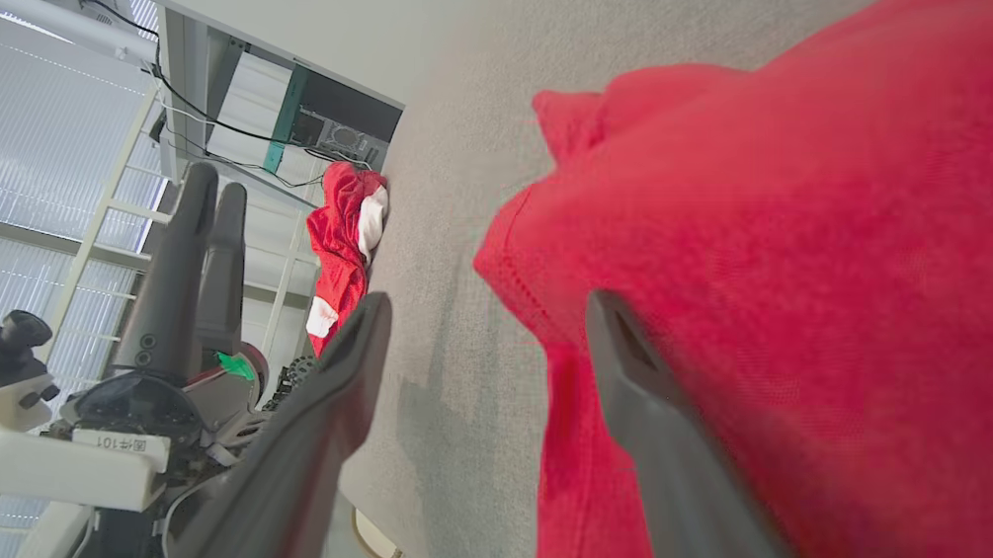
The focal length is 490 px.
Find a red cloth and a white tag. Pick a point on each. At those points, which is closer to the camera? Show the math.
Red cloth: pixel (350, 185), depth ≈ 47.2 cm
White tag: pixel (152, 446), depth ≈ 15.5 cm
Comparison: 15.5 < 47.2
Closer: white tag
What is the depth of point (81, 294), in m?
1.95
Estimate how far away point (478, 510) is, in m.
0.20
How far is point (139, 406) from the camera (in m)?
0.17
